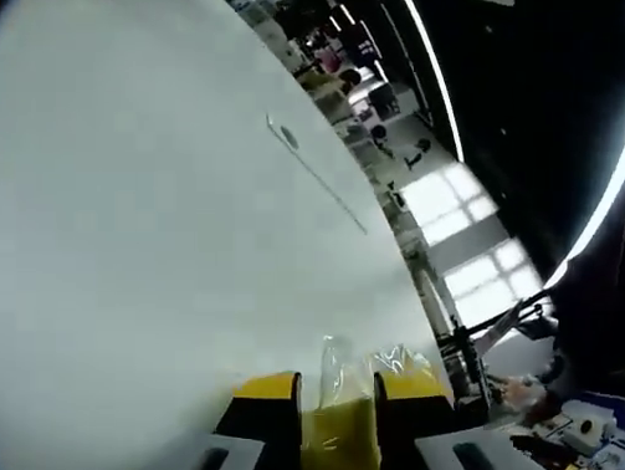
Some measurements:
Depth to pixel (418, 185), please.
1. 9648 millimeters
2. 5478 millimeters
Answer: 2
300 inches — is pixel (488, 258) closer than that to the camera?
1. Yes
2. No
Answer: 1
